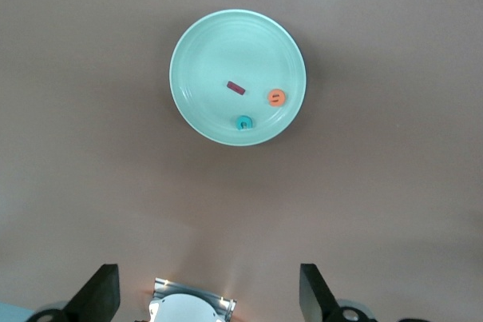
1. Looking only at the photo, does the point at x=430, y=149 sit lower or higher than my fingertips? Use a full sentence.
The point at x=430, y=149 is higher in the photo.
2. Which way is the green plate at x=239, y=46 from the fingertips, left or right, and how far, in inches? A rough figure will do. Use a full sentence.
The arm's lateral step to align the jaws with the green plate at x=239, y=46 is 1 inch right.
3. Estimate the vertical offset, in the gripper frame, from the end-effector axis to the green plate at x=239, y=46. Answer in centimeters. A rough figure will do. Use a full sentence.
In the gripper's frame, the vertical correction needed to align with the green plate at x=239, y=46 is 19 centimeters up.
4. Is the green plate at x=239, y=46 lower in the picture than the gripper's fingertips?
No.
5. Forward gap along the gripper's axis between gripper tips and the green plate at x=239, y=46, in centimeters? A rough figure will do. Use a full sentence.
Ignoring sideways offset, the green plate at x=239, y=46 is ahead of the fingertips along the tool axis by 29 centimeters.
